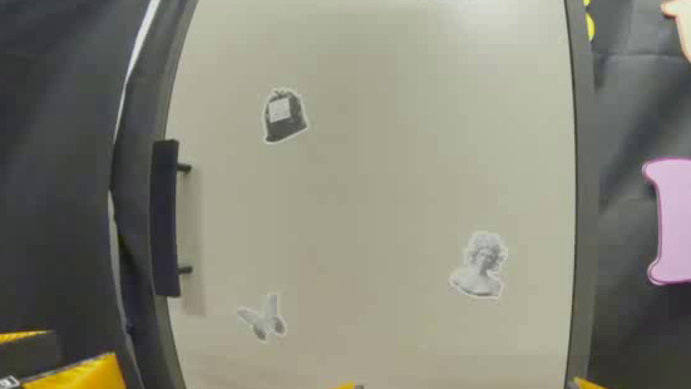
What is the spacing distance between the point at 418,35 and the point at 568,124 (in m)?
0.15

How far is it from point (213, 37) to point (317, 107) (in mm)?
177

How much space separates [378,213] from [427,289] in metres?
0.08

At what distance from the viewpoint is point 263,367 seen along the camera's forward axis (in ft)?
1.12

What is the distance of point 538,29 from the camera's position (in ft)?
0.91

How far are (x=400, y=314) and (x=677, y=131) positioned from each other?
31.61 inches

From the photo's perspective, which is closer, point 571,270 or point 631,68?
point 571,270

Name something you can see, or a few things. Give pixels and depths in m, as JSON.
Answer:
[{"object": "cabinet door", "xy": [383, 212], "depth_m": 0.310}]

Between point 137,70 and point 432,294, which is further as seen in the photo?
point 137,70

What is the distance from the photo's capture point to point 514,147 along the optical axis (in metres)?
0.28

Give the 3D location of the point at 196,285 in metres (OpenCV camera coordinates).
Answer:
(-0.152, 0.094, 0.369)

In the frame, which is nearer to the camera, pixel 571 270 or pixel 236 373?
pixel 571 270

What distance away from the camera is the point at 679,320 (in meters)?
0.59

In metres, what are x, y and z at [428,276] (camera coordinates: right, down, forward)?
(0.062, 0.071, 0.296)

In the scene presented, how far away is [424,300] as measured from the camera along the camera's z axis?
296 mm

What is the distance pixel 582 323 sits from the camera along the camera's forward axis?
254 mm

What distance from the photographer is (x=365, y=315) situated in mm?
310

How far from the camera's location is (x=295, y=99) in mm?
343
